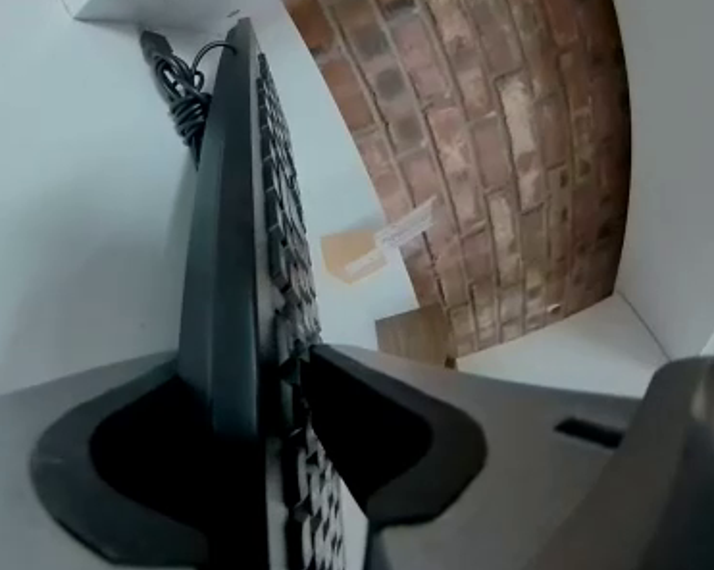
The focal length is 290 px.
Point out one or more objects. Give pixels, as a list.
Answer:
- keyboard [220,220]

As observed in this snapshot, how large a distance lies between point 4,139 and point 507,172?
57.4 cm

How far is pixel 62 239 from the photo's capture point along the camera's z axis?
0.060m

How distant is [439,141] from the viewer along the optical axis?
0.417 m

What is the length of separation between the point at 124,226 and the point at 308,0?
37.8 cm

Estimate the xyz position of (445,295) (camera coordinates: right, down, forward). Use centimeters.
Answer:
(18.4, 2.5, 64.2)

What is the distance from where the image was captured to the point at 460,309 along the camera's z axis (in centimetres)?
67.9

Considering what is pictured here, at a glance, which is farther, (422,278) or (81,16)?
(422,278)

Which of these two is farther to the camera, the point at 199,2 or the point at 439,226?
the point at 439,226

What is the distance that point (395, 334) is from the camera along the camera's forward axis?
516 millimetres

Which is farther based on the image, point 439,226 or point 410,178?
point 439,226

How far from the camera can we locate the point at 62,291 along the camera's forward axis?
6.0cm

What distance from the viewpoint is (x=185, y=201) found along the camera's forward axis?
12.5cm

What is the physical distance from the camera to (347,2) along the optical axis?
26.7cm

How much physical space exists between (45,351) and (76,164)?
0.218 feet

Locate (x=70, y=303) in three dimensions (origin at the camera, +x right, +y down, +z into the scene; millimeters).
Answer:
(-84, 12, 62)

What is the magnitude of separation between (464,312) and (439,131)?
0.413 metres

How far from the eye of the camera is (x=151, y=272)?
9.8 cm
